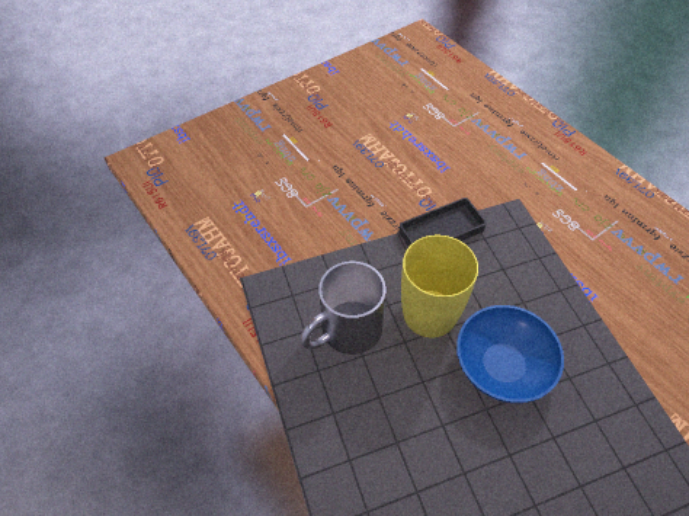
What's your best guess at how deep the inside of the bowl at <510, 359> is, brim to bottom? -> 32 mm
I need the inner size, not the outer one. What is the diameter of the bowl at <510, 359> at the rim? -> 119 mm
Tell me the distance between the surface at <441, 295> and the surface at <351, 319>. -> 102 mm
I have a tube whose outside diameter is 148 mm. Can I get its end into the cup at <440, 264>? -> No
